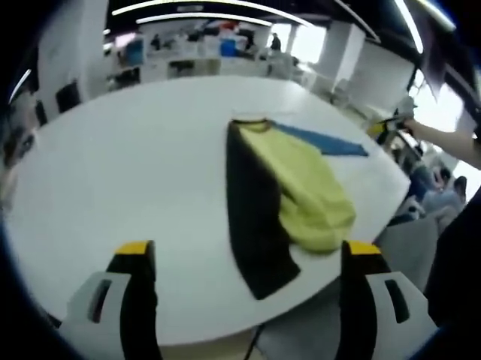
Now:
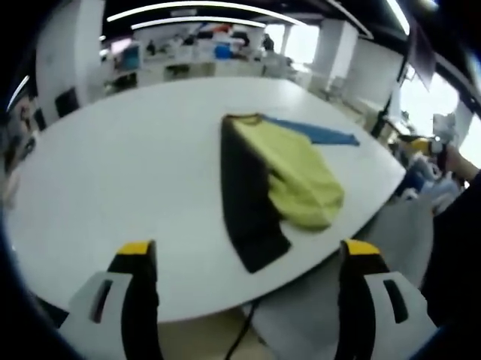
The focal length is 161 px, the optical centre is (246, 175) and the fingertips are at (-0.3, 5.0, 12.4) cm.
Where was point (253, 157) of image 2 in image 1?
[261, 170]
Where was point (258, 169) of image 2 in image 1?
[265, 183]
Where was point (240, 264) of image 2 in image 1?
[247, 290]
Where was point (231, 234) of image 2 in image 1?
[236, 255]
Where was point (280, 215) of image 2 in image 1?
[290, 238]
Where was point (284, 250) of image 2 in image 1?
[293, 276]
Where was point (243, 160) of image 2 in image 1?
[249, 172]
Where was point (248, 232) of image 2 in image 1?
[255, 254]
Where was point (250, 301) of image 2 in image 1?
[255, 326]
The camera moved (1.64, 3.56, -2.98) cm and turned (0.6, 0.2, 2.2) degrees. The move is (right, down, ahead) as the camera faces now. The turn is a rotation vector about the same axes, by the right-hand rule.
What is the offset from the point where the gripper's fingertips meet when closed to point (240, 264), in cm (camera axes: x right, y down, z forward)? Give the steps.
Match in image 1: (247, 290)
Lens distortion: too large to triangulate
Depth by eye ≈ 22.2 cm
Right of the camera ≈ -0.9 cm
Down from the camera ≈ 13.8 cm
From the fingertips = (right, down, depth) - fingertips = (-0.9, 13.8, 22.2) - (-0.3, 5.0, 12.4) = (-0.6, 8.8, 9.8) cm
Would closing now pinch that exact spot? no
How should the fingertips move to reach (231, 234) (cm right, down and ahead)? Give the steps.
Match in image 1: (236, 255)
Lens distortion: too large to triangulate
Depth by eye ≈ 25.2 cm
Right of the camera ≈ -2.6 cm
Down from the camera ≈ 9.7 cm
From the fingertips = (right, down, depth) - fingertips = (-2.6, 9.7, 25.2) - (-0.3, 5.0, 12.4) = (-2.3, 4.7, 12.8) cm
Would closing now pinch that exact spot? no
